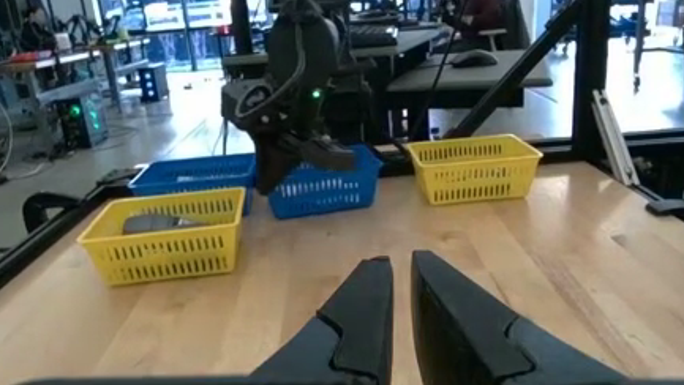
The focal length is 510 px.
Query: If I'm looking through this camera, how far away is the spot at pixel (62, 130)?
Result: 3590mm.
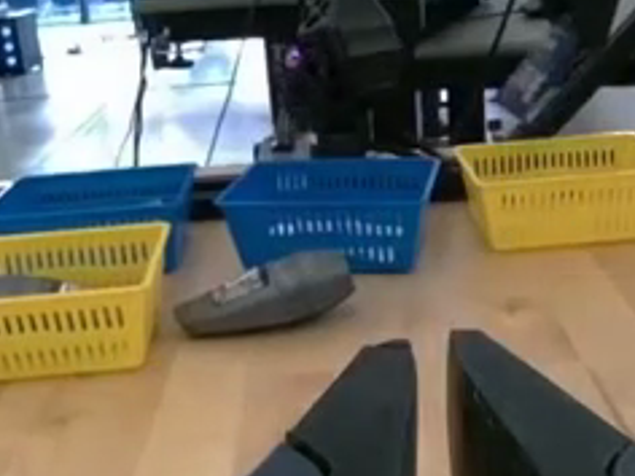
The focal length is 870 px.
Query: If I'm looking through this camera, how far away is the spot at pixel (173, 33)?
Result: 1106mm.
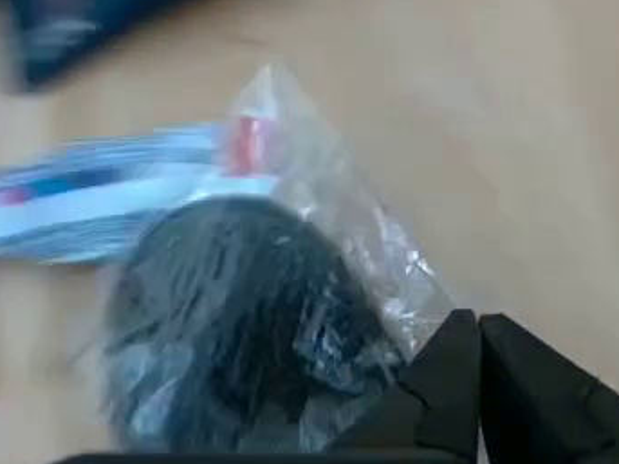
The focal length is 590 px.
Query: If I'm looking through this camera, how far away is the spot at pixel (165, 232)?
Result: 159mm.
